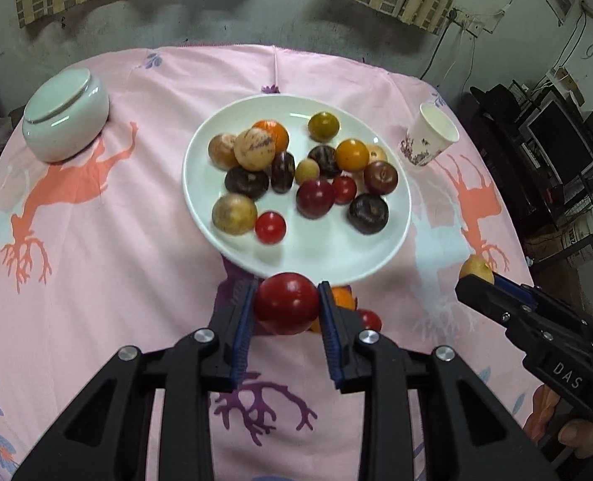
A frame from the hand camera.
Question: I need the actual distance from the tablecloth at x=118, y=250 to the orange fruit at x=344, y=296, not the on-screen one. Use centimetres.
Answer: approx. 21.4 centimetres

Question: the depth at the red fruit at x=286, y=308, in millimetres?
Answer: approx. 106 millimetres

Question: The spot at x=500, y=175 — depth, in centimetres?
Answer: approx. 88.0 centimetres

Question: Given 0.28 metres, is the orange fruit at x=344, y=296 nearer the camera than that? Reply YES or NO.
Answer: YES

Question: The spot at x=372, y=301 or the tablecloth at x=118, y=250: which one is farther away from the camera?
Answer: the spot at x=372, y=301

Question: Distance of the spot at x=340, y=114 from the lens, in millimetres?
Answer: approx. 319 millimetres

